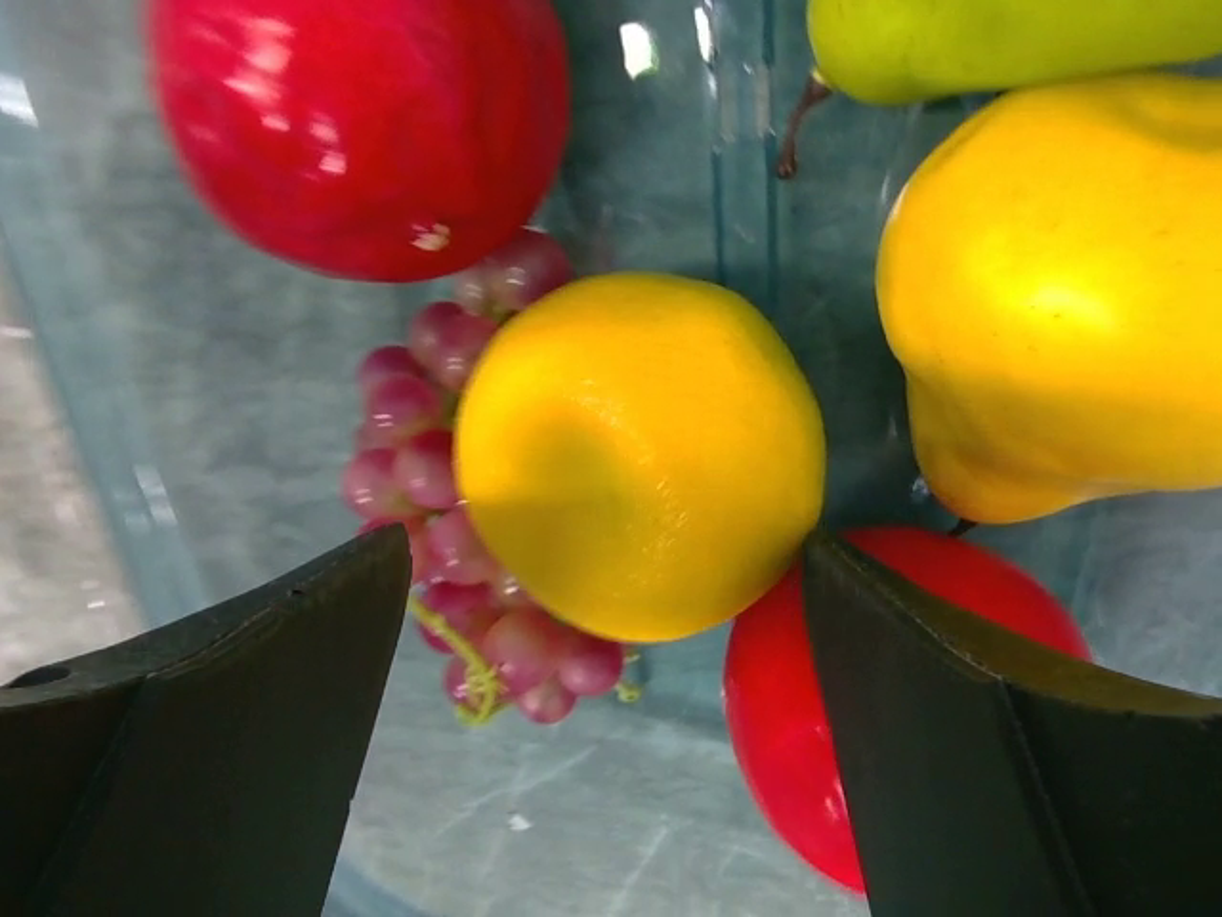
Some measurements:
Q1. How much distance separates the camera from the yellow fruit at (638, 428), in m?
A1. 0.127 m

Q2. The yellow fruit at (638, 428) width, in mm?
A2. 72 mm

